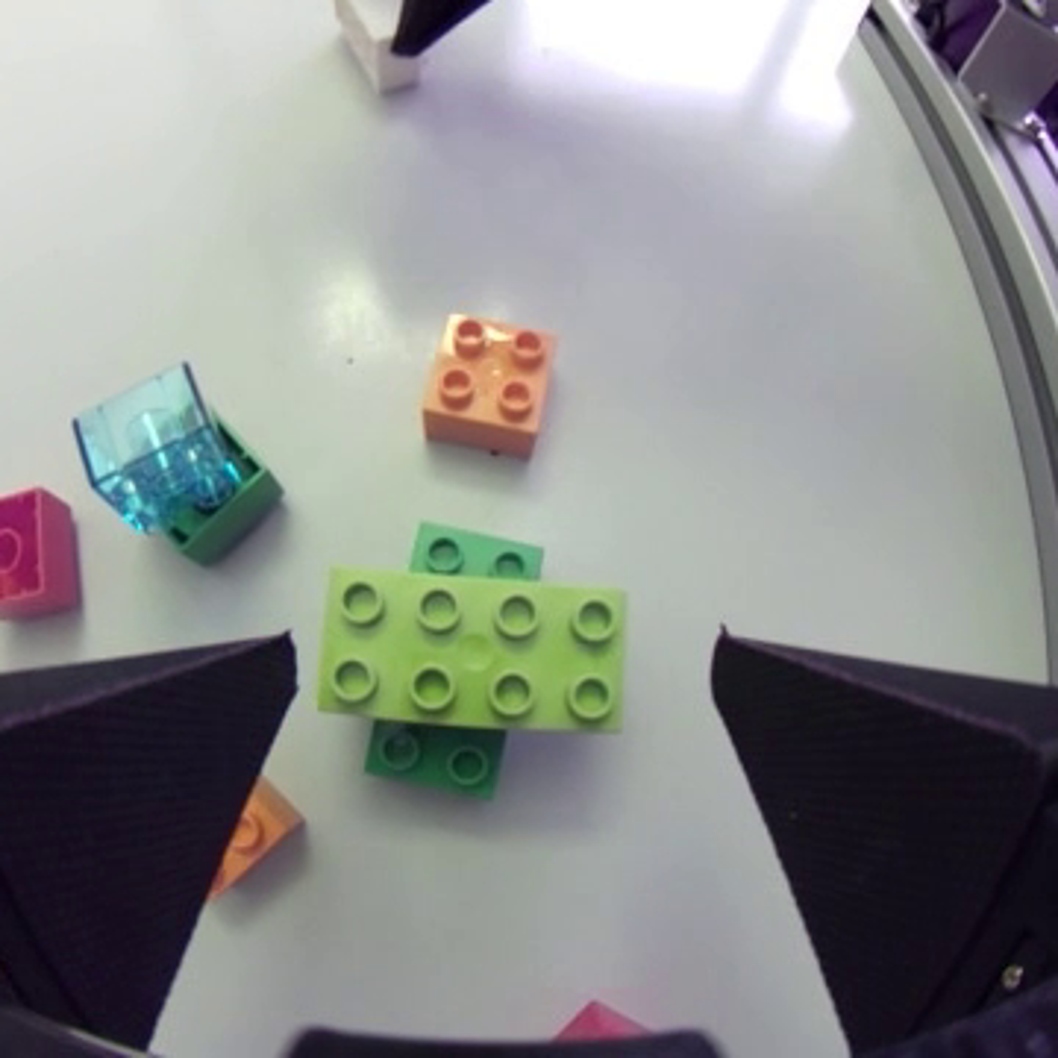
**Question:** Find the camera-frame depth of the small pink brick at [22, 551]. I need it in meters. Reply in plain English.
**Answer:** The camera is separated from the small pink brick at [22, 551] by 0.152 m.

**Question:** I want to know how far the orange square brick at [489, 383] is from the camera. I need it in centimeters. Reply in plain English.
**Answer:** The distance between the lens and the orange square brick at [489, 383] is 17.6 cm.

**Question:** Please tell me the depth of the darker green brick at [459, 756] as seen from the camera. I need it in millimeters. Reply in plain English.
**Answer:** The darker green brick at [459, 756] sits 146 mm from the camera.

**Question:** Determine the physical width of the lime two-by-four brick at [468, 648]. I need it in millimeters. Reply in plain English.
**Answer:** The lime two-by-four brick at [468, 648] is approximately 31 mm in width.

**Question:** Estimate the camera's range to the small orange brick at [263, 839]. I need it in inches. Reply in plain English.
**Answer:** The small orange brick at [263, 839] lies at roughly 5.3 in from the camera.

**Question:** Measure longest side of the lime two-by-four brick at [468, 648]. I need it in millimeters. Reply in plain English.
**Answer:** From one end to the other, the lime two-by-four brick at [468, 648] is roughly 62 mm.

